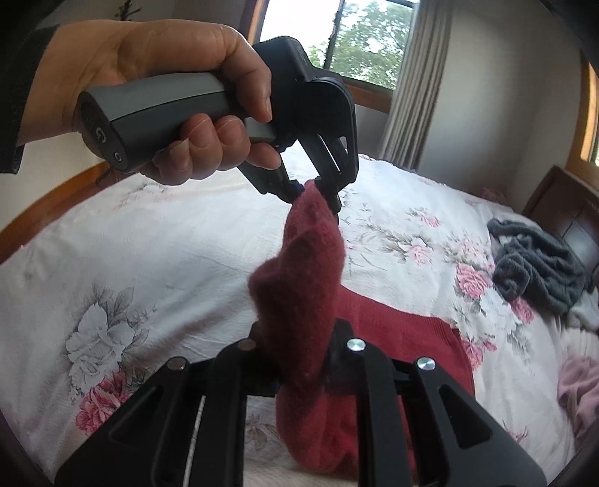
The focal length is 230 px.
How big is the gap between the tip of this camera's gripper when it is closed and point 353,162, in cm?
11.8

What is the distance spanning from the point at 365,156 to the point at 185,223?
106.2 centimetres

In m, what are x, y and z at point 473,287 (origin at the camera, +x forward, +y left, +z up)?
(0.477, -0.452, -0.107)

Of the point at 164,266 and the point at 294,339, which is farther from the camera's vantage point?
the point at 164,266

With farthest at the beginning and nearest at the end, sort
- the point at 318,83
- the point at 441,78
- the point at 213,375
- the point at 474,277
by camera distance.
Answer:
the point at 441,78 → the point at 474,277 → the point at 318,83 → the point at 213,375

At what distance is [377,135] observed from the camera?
1.572 metres

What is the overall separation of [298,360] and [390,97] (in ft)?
6.188

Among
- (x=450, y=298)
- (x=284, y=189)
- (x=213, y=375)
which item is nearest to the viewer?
(x=213, y=375)

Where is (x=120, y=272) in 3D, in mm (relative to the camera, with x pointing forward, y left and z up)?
(319, 323, -46)

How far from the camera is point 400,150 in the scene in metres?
1.462

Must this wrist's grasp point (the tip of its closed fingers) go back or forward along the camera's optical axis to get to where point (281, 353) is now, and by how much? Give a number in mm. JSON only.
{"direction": "back", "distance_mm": 54}

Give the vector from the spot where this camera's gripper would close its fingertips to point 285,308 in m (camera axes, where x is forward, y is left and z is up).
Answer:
(-0.054, 0.006, 0.016)

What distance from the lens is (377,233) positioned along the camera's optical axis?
24.62 inches

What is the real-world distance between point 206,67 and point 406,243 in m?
0.636

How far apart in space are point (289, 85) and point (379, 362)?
0.503ft

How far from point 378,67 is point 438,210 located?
1.392 m

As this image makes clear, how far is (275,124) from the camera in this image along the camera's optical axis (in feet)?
0.467

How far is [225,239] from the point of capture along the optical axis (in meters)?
0.476

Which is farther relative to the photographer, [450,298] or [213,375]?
[450,298]

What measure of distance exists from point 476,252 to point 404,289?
1.322 feet

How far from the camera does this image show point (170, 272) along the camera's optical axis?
1.176 ft

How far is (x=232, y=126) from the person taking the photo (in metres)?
0.102

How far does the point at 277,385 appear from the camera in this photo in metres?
0.073

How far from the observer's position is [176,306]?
0.308 metres

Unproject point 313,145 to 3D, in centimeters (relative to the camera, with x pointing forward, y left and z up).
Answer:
(16.3, -1.0, 7.6)

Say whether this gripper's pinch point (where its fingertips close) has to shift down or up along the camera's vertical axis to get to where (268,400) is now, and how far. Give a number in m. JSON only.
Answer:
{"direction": "down", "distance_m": 0.148}

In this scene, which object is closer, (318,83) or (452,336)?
(318,83)
